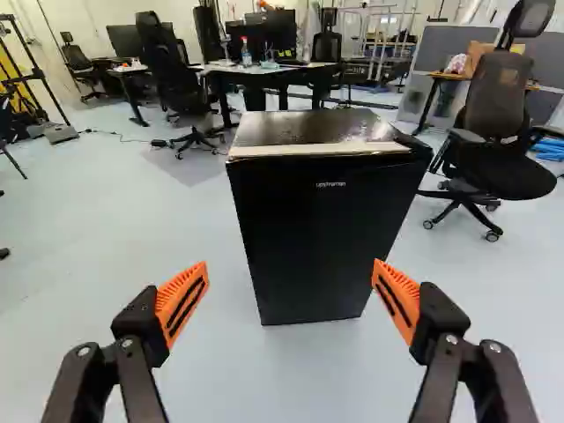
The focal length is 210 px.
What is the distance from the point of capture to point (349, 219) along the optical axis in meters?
0.571

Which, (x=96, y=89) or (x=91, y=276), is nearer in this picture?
(x=91, y=276)

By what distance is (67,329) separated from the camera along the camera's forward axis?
0.939 m

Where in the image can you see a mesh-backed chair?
(498, 106)

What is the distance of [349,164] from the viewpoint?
473 mm

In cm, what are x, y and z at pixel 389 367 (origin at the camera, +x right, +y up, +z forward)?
(39.1, -57.8, 81.5)

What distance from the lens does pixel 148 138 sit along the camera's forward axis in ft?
9.475

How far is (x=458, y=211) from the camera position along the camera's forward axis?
5.158 feet

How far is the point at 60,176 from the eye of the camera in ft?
6.972

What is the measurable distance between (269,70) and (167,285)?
7.236 feet

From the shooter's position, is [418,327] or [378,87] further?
[378,87]

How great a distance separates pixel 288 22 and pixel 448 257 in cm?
262.7

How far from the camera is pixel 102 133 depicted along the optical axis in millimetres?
3158

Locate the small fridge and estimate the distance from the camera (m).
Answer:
(308, 128), 0.616 m

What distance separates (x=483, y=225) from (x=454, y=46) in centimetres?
230.3

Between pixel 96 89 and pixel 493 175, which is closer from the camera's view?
pixel 493 175

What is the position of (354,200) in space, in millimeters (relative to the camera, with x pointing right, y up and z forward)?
(163, 50, 530)

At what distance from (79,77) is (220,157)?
5502mm

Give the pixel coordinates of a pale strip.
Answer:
[317, 150]

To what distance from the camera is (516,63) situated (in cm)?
109.5
